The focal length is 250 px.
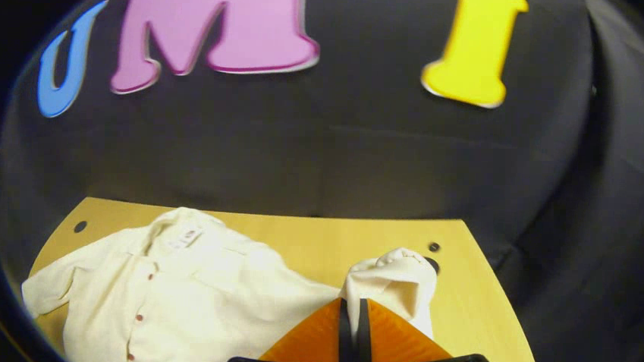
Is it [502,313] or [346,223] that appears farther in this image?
[346,223]

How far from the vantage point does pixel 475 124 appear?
1.188 ft

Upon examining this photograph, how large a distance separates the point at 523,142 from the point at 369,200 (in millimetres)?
366

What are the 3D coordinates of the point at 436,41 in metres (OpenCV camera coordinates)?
(0.162, -0.244, 0.279)

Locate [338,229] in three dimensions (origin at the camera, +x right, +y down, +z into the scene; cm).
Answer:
(3.1, 10.4, 45.1)

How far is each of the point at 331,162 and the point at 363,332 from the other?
33.8cm

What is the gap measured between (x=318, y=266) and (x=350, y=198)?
164 mm

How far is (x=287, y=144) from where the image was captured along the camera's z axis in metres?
0.391

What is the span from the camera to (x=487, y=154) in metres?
0.399

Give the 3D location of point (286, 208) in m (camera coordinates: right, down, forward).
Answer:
(-0.072, 0.061, 0.479)

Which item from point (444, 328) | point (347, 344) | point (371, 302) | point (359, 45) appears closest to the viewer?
point (347, 344)

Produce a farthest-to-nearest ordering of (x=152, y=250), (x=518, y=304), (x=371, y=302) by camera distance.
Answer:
(x=518, y=304) → (x=152, y=250) → (x=371, y=302)

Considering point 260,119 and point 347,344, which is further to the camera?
point 260,119

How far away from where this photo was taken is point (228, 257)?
14.04 inches

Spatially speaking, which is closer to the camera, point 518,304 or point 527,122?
point 527,122

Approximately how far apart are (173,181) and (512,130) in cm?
69.7

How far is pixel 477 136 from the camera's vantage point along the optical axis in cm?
37.6

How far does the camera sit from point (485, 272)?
326 millimetres

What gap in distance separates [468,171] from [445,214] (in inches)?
5.03

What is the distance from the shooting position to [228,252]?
0.367m

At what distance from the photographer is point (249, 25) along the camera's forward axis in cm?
26.3

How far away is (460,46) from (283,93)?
11.40 inches

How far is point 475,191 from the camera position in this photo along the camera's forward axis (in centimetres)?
45.4
